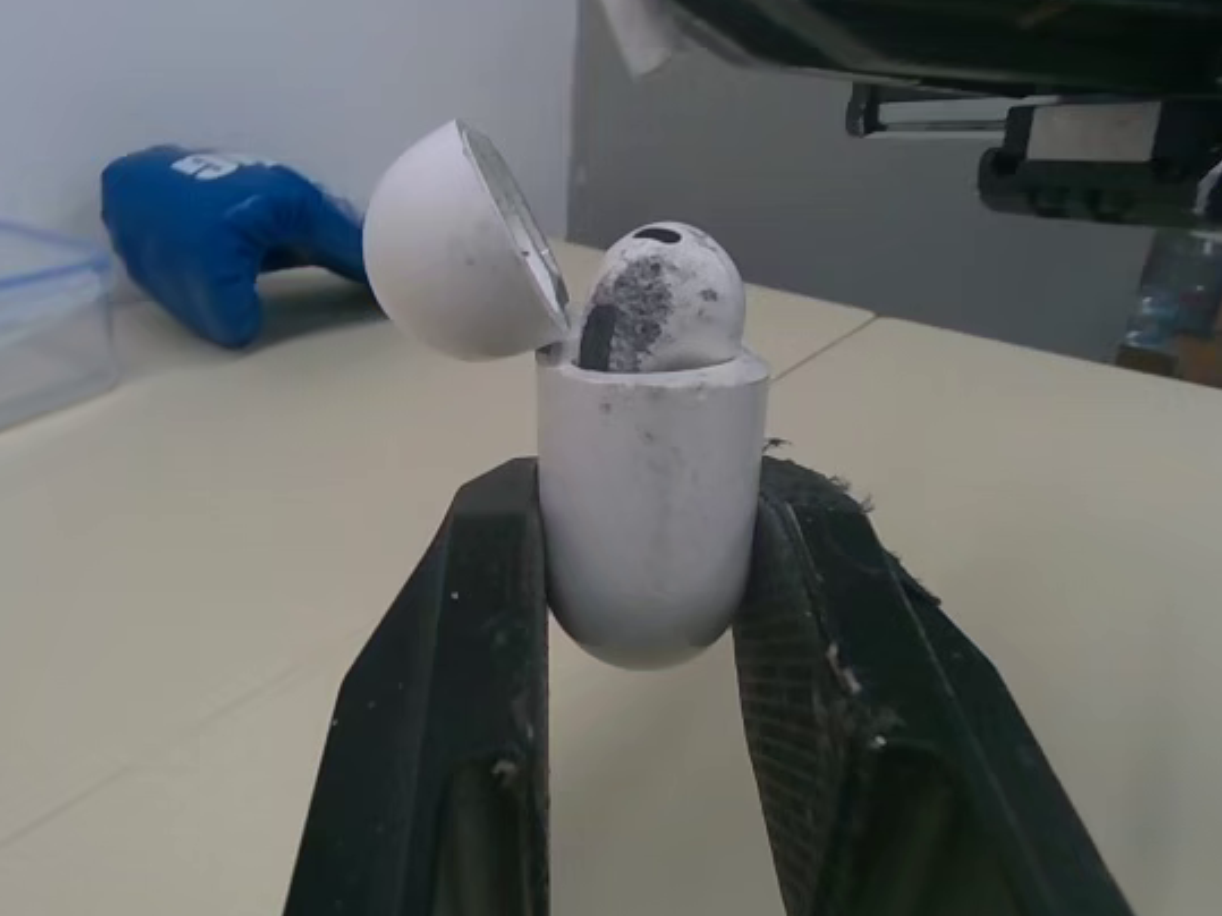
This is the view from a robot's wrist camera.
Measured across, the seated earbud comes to 13 mm.
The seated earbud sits 73 mm from the camera.
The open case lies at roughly 74 mm from the camera.
